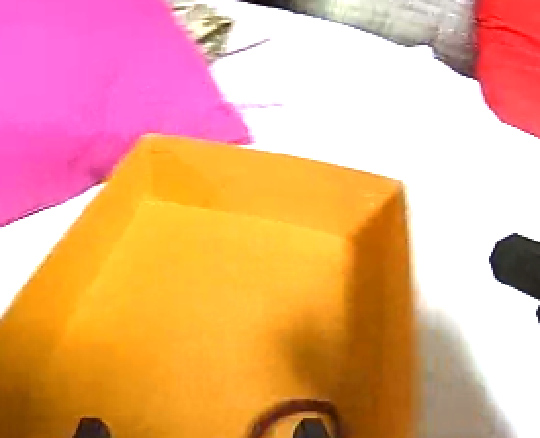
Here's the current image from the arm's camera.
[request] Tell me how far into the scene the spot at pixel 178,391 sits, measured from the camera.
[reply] approx. 258mm
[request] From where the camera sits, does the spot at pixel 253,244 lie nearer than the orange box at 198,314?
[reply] no
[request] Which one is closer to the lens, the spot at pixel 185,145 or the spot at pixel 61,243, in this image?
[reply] the spot at pixel 61,243
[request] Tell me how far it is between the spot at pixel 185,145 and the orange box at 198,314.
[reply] approx. 134mm
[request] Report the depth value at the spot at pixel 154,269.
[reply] approx. 339mm
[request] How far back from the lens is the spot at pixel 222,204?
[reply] approx. 400mm
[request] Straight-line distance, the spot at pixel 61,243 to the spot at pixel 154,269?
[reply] approx. 83mm
